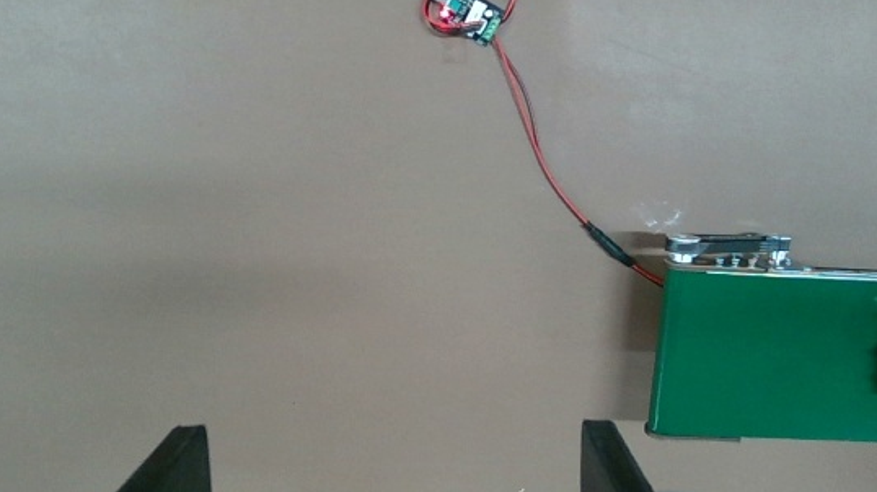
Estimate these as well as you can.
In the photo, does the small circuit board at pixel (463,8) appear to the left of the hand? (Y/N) N
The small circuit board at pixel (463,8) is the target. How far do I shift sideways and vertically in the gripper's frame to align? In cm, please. 3.1 cm right; 19.3 cm up
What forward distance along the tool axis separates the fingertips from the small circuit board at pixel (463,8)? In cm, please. approx. 40.3 cm
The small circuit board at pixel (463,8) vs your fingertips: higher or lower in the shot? higher
